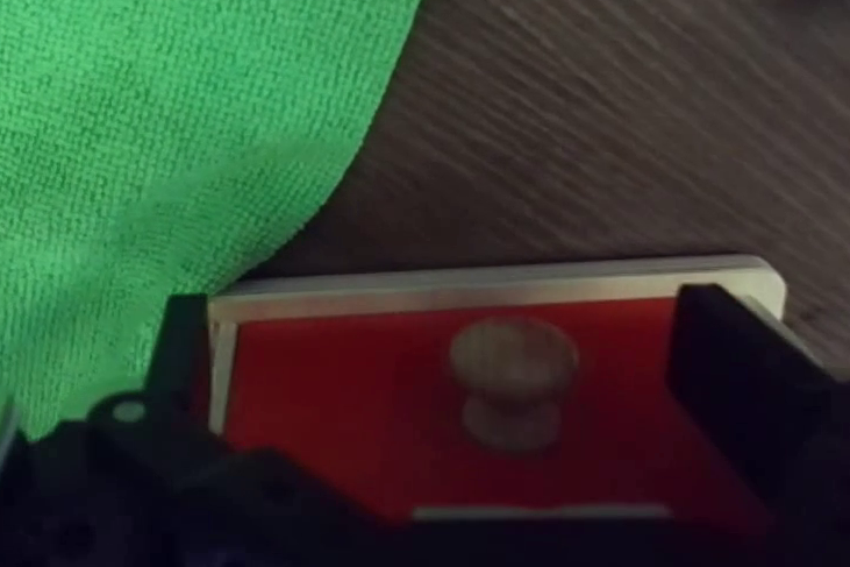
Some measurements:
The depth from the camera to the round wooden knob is 17.7 cm.
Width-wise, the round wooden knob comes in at 2.3 cm.
